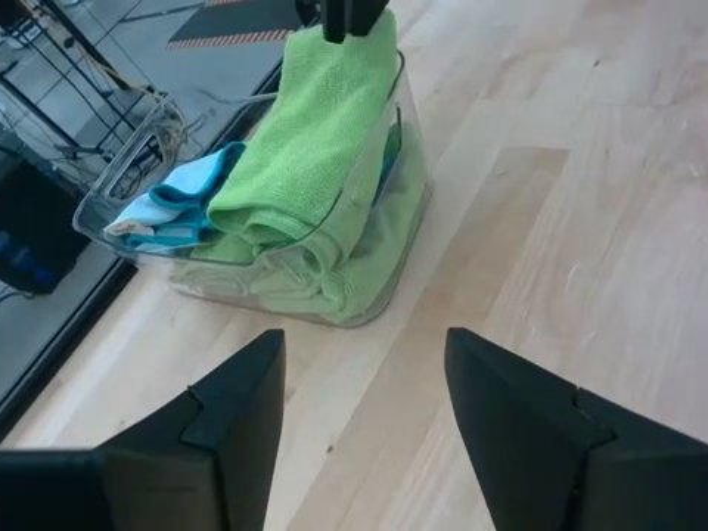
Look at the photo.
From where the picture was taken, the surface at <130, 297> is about 0.466 meters away.
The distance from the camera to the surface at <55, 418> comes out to 0.405 meters.
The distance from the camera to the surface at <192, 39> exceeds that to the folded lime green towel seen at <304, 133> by 3.168 meters.
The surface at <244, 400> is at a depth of 0.069 meters.
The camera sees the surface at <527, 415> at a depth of 0.073 meters.
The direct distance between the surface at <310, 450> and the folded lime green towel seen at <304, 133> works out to 0.202 meters.
